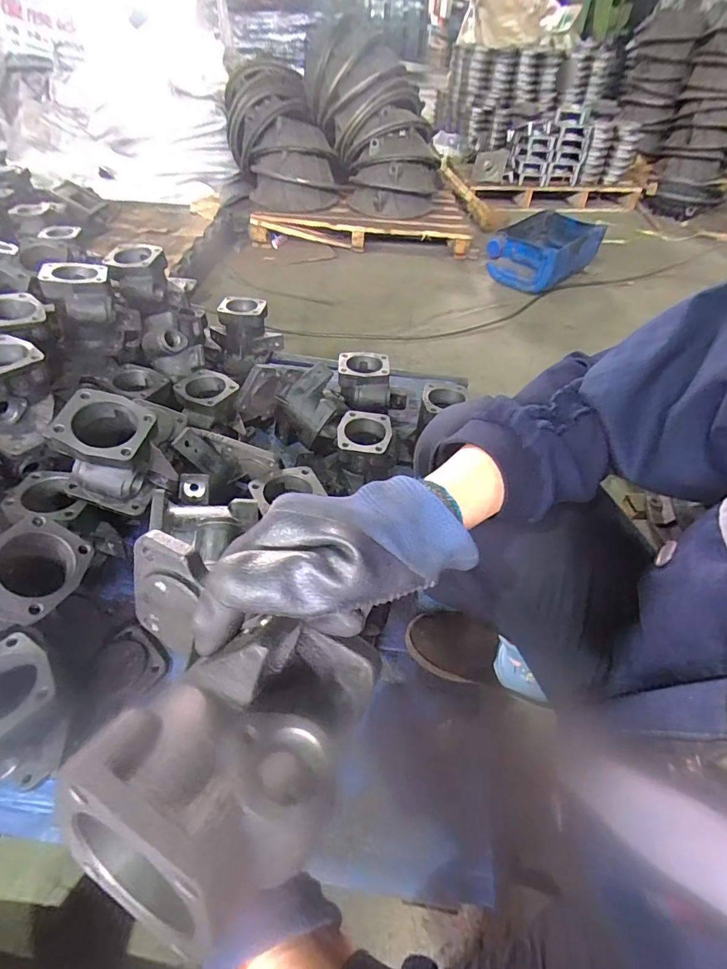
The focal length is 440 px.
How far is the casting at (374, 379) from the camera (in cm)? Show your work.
Endpoints: (340, 394), (405, 394)
True size ≈ 13.4 cm
Size in the image = 405 − 340 = 65 px
Depth = focal length × true size ÷ size in the image = 440 × 13.4 ÷ 65 = 90.7 cm
